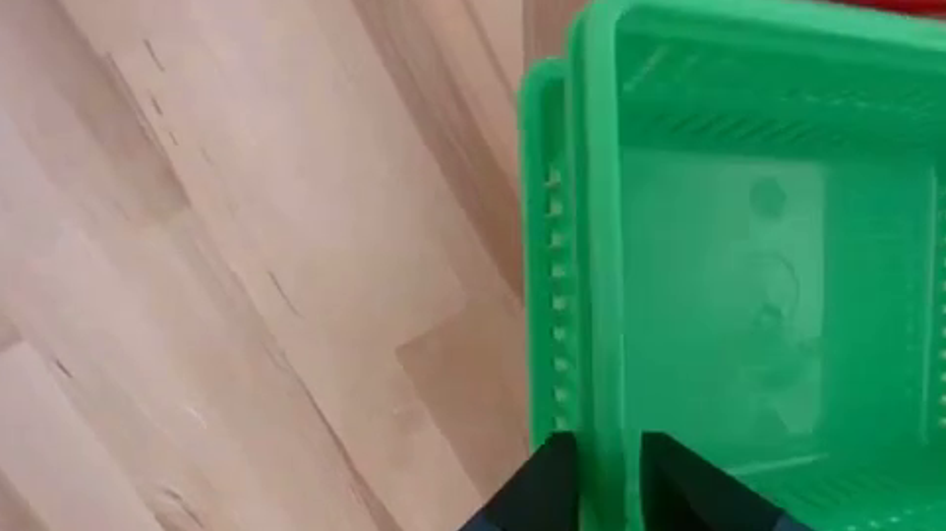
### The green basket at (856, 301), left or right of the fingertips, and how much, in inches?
That's 4 in to the right.

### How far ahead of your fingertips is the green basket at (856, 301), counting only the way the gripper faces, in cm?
Still 11 cm.

